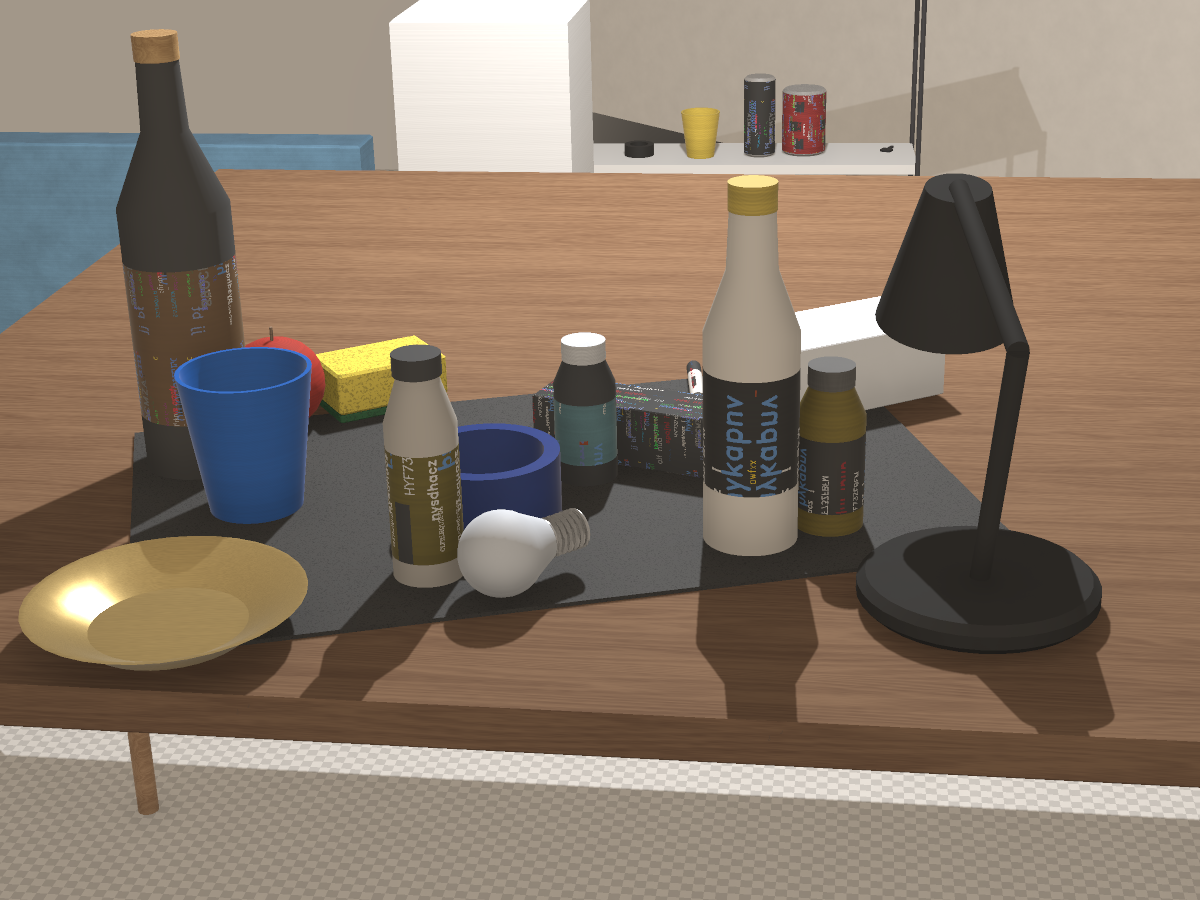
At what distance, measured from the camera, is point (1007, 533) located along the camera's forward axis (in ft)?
3.745

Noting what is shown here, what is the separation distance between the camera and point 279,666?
1.050m

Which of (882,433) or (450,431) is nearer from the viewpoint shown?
(450,431)

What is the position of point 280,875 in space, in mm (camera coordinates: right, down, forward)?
(-408, 543, 2379)

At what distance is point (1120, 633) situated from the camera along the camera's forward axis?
1.063m

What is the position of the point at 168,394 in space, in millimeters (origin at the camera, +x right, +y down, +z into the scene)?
(-295, -38, 1273)

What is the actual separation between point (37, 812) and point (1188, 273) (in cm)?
167.4

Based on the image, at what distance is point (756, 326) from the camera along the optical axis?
110.9cm

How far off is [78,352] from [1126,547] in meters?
0.873

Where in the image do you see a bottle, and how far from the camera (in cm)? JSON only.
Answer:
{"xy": [173, 254], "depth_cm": 123.4}

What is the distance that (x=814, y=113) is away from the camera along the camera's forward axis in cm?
314.2

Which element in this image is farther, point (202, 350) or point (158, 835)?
point (158, 835)

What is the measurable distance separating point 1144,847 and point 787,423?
4.856 feet

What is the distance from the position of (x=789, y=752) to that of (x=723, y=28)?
5.186 metres

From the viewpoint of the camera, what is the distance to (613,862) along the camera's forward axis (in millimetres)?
2388

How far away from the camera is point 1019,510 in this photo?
122.2cm

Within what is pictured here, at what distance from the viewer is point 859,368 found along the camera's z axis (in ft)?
4.499
